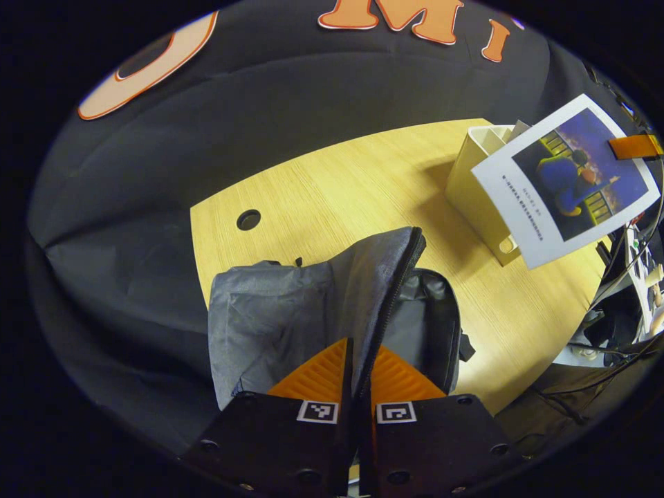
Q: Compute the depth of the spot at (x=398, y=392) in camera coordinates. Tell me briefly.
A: The spot at (x=398, y=392) appears at a camera distance of 2.9 in.
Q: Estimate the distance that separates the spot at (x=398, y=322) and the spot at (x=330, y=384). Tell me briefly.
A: The spot at (x=398, y=322) and the spot at (x=330, y=384) are 9.9 in apart.
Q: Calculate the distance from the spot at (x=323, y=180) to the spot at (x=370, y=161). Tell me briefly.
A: Going straight from the spot at (x=323, y=180) to the spot at (x=370, y=161) covers 5.4 in.
